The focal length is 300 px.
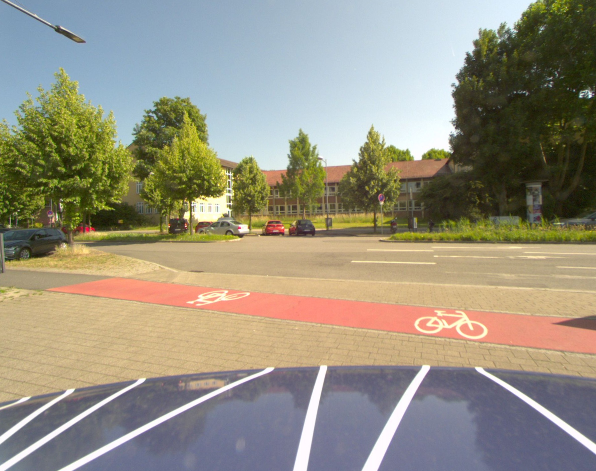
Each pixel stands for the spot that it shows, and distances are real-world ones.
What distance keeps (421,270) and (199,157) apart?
16.9 meters

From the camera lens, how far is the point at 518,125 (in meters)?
22.8

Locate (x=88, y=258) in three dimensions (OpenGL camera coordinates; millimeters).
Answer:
(-9496, -986, -14924)

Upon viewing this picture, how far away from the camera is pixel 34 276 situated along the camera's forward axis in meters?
11.0

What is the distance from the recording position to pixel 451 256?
11.5 m

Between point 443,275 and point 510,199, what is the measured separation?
28.3 metres

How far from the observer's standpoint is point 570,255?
10424 millimetres

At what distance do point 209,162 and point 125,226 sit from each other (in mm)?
32632

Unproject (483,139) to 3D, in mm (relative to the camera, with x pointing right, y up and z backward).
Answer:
(16265, 8379, -24574)

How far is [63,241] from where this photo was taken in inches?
689

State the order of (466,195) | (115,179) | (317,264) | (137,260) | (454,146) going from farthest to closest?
(466,195) → (454,146) → (115,179) → (137,260) → (317,264)

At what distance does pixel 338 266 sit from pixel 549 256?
7.84 metres

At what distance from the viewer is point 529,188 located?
86.7 feet

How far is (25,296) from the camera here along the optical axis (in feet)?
26.2

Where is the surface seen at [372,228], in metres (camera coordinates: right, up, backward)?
(7.71, 0.74, -30.23)

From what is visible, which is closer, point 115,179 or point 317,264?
point 317,264

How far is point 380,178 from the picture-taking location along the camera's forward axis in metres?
23.7

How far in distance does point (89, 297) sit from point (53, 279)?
3.81 meters

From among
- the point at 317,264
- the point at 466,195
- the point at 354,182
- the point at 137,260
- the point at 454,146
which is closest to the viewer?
the point at 317,264

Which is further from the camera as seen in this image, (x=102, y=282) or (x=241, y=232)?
(x=241, y=232)

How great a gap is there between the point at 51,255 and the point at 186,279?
12.7m

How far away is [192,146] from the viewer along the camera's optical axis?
21192 millimetres

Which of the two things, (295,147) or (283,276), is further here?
(295,147)
